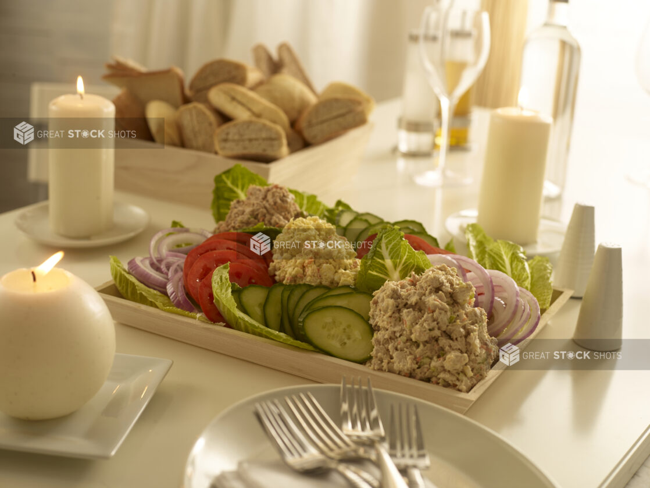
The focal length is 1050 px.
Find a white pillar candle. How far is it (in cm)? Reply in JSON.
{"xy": [81, 164], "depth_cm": 108.7}
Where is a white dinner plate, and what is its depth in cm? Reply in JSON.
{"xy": [115, 234], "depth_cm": 112.8}
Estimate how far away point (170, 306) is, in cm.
94.1
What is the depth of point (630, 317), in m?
1.033
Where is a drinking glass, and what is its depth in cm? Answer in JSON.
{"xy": [451, 71], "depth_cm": 131.6}
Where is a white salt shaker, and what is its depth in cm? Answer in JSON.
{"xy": [602, 303], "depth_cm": 94.6}
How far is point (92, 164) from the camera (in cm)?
109.2
